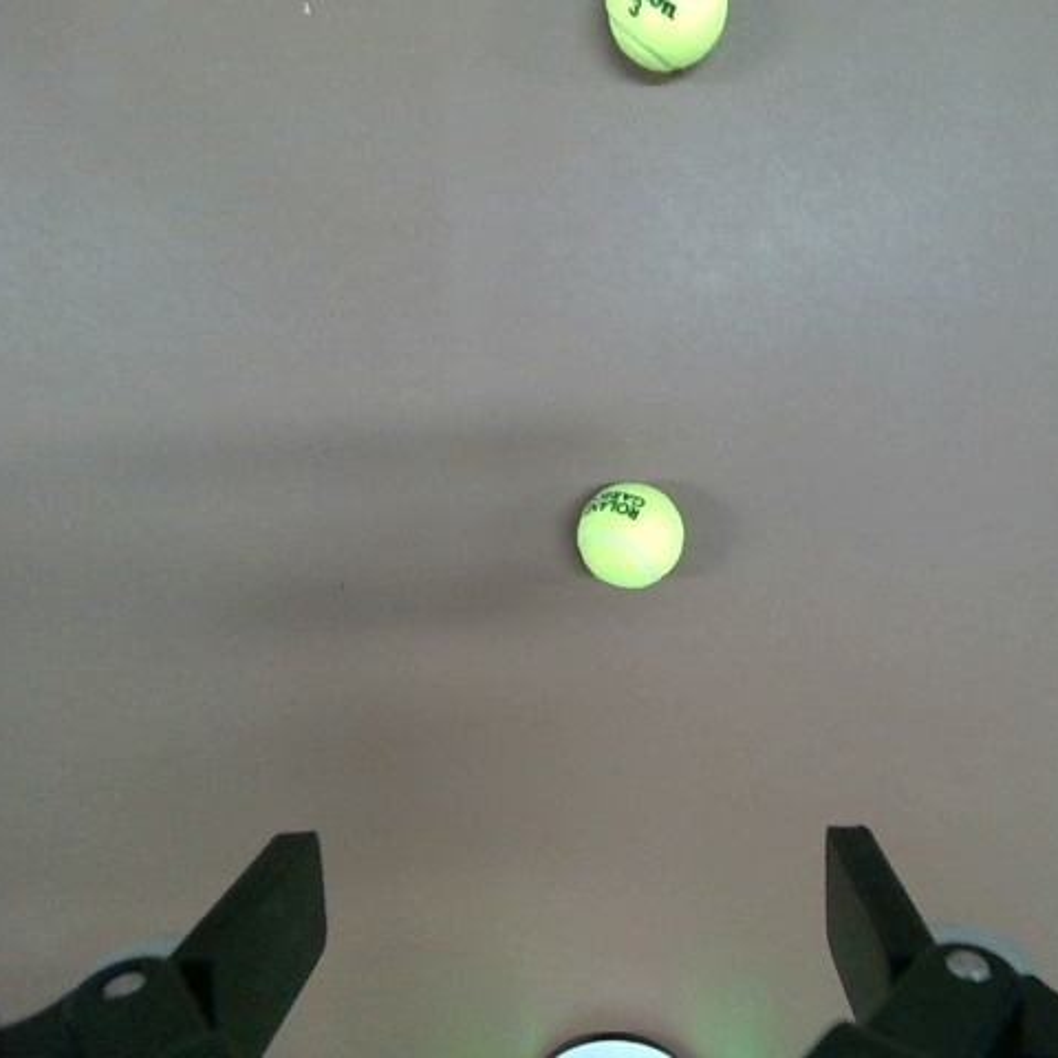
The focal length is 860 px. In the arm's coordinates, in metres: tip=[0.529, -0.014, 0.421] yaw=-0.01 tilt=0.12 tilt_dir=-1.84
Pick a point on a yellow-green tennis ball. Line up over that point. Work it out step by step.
Yellow-green tennis ball: at (633, 527)
Where the gripper would land: (625, 485)
Gap right in the picture ≈ 0.005 m
Gap up in the picture ≈ -0.023 m
Picture right, in the arm's axes = (cos(yaw), sin(yaw)) = (cos(-0.01), sin(-0.01)) = (1.000, -0.010)
Picture up, in the arm's axes = (-sin(yaw), cos(yaw)) = (0.010, 1.000)
Move = gap right × picture right + gap up × picture up = 0.005 × (1.000, -0.010) + (-0.023) × (0.010, 1.000) = (0.005, -0.023) m
Target = tip + move = (0.529, -0.014) + (0.005, -0.023) = (0.534, -0.037) m
Distance to move = √(0.005² + (-0.023)²) = 0.024 m
Already lined up (within 0.02 m)? 0.024 ≥ 0.02, so no
